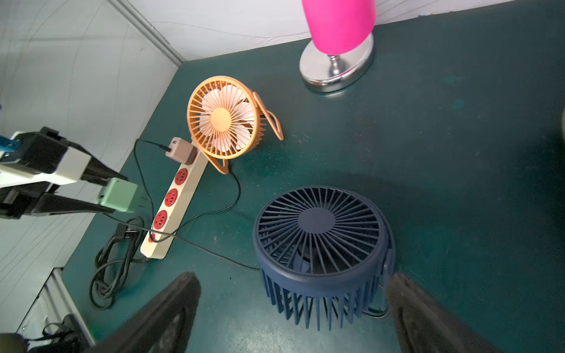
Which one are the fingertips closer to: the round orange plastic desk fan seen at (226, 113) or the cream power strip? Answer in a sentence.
It's the round orange plastic desk fan.

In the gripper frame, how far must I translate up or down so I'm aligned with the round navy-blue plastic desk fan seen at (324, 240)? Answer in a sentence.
It's 4.7 centimeters down in the gripper's frame.

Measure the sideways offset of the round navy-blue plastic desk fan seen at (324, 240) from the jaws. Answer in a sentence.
That's 3.3 centimeters to the right.

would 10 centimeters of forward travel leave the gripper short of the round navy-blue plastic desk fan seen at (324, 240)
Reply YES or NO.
NO

